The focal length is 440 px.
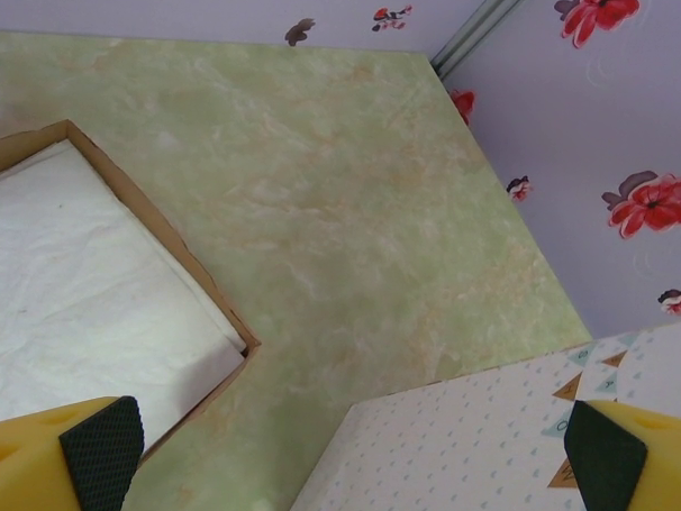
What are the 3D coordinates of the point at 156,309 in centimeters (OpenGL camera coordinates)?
(-12.6, -3.7, -30.5)

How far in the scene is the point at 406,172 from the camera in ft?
1.823

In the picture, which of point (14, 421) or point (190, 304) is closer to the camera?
point (14, 421)

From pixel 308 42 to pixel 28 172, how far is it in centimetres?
37.1

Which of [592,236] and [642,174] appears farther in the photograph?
[592,236]

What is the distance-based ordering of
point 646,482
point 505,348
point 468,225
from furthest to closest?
point 468,225 → point 505,348 → point 646,482

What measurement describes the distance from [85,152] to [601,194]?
2.117 ft

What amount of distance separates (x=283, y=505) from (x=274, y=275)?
183 mm

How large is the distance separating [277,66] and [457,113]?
307 mm

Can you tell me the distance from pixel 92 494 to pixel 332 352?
1.052 ft

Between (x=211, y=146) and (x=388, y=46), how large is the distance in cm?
35.6

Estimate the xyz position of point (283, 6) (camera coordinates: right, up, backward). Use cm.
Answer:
(-6.2, 27.1, -47.7)

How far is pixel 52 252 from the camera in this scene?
0.940ft

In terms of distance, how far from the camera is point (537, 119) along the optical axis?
670 millimetres

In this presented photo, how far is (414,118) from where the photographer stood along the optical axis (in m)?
0.614

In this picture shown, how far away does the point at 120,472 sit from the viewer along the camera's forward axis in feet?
0.289

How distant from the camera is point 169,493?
11.41 inches

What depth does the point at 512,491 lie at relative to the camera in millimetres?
178

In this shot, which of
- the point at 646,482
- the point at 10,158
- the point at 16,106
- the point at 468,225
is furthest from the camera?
the point at 468,225

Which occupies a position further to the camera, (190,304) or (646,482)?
(190,304)

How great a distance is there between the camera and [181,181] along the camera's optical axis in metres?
0.388

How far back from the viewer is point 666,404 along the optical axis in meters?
0.151

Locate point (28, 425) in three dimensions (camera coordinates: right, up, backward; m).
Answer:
(-0.053, -0.029, -0.076)
